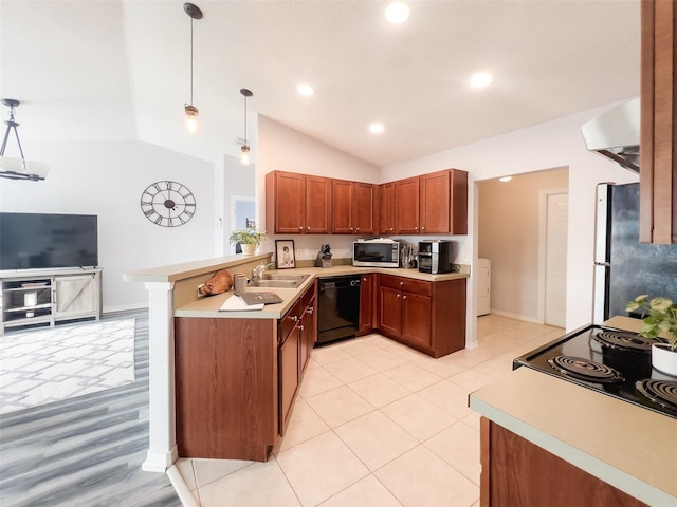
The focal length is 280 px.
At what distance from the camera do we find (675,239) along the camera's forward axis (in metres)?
0.62

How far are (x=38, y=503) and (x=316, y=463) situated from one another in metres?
1.41

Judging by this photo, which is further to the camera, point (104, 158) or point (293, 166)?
point (104, 158)

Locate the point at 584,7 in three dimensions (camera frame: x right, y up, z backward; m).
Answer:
(1.37, 1.37, -1.56)

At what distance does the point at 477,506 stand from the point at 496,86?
2880 millimetres

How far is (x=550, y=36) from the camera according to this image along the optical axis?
1.76 m

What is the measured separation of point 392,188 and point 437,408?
281cm

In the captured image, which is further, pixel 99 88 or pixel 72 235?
pixel 72 235

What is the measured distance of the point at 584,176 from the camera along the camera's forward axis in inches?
100

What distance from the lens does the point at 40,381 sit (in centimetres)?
257

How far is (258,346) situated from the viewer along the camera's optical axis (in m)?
1.66

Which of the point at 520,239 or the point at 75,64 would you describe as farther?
the point at 520,239

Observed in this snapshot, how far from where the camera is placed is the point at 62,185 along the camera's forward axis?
4.50 metres

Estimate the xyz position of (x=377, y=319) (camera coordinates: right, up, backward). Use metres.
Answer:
(0.52, -0.90, -3.79)

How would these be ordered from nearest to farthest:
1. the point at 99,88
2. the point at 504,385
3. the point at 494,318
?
the point at 504,385, the point at 99,88, the point at 494,318

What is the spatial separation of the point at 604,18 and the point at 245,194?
5084mm

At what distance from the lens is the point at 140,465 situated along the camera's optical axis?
1.65 m

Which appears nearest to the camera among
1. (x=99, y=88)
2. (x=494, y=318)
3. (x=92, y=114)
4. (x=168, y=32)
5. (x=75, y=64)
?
(x=168, y=32)

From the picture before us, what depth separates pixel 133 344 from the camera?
11.4ft

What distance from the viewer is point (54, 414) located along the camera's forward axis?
2115mm

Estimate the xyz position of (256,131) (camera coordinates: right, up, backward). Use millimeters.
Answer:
(-1021, 1521, -3480)

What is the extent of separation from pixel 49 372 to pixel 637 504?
4.13m

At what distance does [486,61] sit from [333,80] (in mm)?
1249
